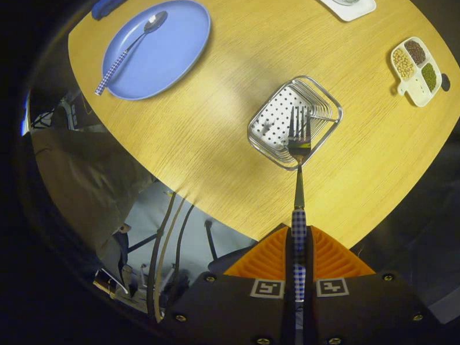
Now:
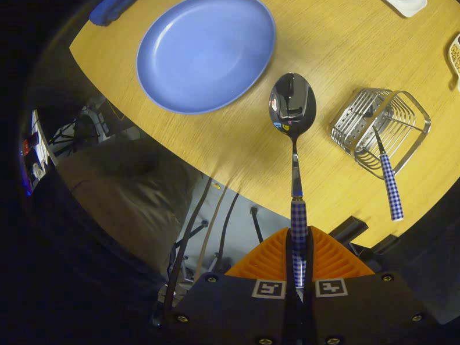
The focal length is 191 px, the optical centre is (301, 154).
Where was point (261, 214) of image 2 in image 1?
[215, 227]
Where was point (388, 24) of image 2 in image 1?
[325, 28]
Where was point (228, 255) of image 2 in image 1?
[183, 267]
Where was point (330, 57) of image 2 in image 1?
[257, 58]
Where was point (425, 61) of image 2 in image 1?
[362, 65]
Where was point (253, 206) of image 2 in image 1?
[208, 219]
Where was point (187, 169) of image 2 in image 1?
[135, 166]
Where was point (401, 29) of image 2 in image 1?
[338, 32]
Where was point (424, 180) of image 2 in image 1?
[362, 190]
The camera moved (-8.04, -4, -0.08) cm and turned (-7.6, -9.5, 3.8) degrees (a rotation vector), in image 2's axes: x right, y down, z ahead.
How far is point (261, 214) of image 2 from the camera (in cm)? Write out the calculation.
Same point in image 1: (215, 227)
Lens distortion: too large to triangulate
Estimated depth: about 131.0 cm
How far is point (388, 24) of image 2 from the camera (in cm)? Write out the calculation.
Same point in image 1: (325, 28)
Lens distortion: too large to triangulate
Estimated depth: about 21.7 cm
